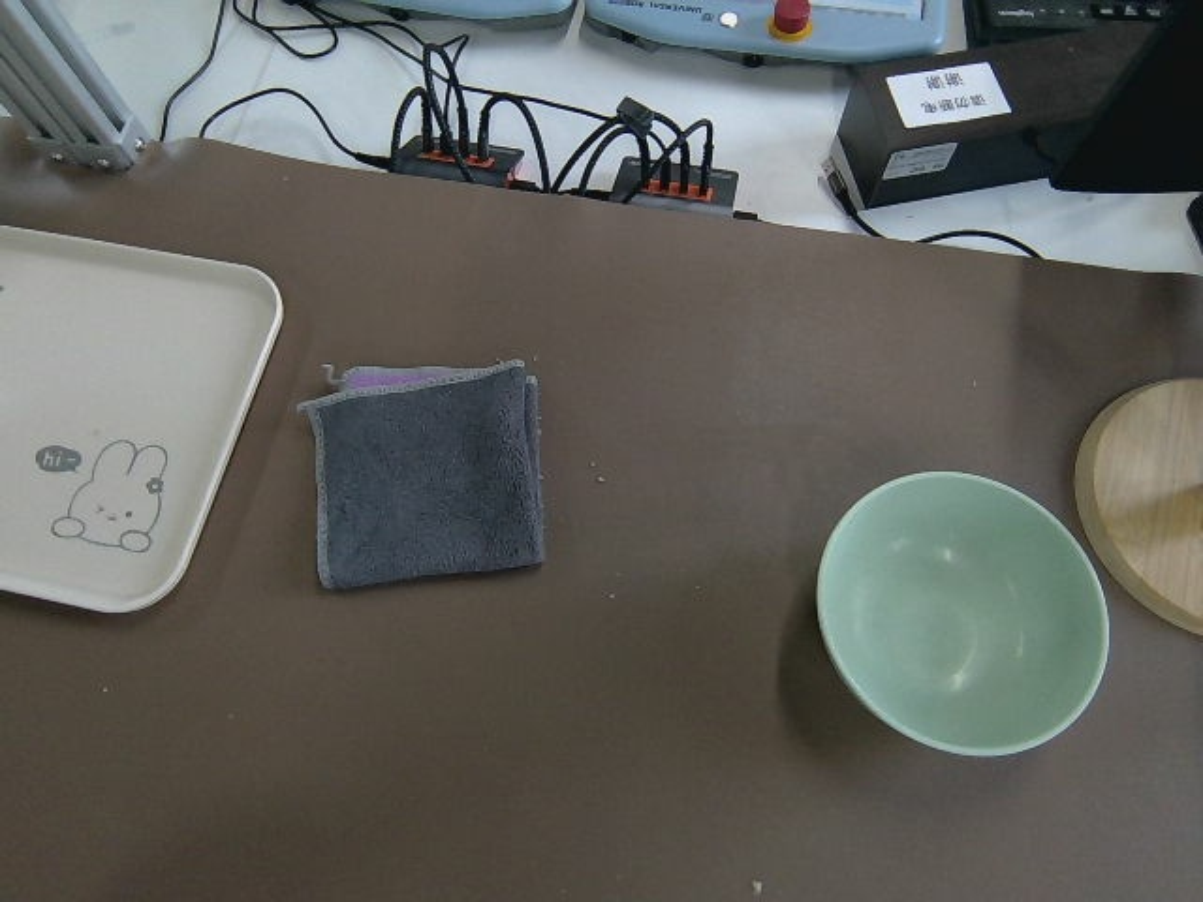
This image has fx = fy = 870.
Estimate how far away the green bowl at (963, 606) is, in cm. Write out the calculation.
Real size ≈ 13.0 cm
Opposite edges: (904, 731), (1021, 495)
Apparent size = sqrt((1021 - 904)^2 + (731 - 495)^2) = 263 px
Distance = focal length * real size / apparent size = 870 * 13.0 / 263 = 43.0 cm
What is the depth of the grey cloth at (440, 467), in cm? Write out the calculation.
Real size ≈ 12.5 cm
Opposite edges: (318, 482), (538, 456)
Apparent size = sqrt((538 - 318)^2 + (482 - 456)^2) = 222 px
Distance = focal length * real size / apparent size = 870 * 12.5 / 222 = 49.0 cm
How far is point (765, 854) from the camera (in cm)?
42.2
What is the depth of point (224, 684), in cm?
45.9
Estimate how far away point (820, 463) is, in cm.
49.8
